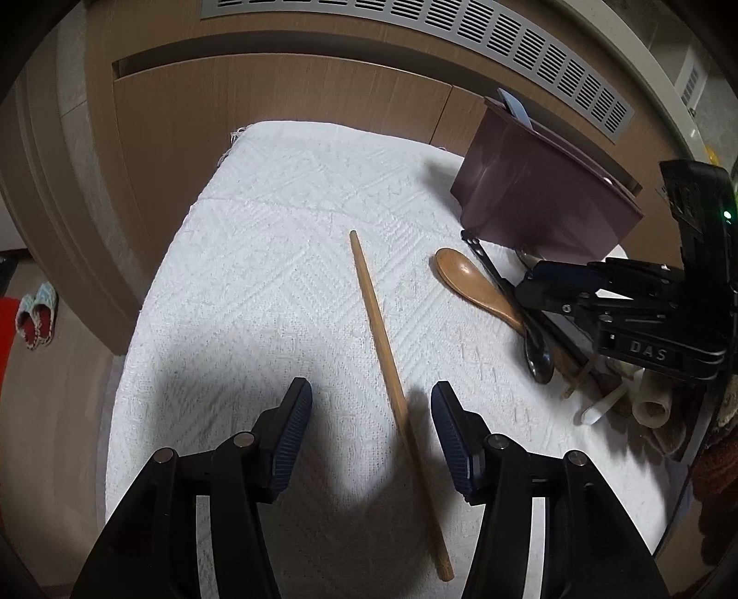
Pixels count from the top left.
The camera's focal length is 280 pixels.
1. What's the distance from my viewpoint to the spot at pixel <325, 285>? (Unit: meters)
0.156 meters.
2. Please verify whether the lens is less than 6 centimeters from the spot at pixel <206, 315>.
No.
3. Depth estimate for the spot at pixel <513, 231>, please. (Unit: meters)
0.211 meters.
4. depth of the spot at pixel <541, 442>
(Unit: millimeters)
133 millimeters.
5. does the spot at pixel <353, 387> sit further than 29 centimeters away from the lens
No.
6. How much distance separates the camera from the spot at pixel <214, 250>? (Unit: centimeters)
15.0 centimeters.
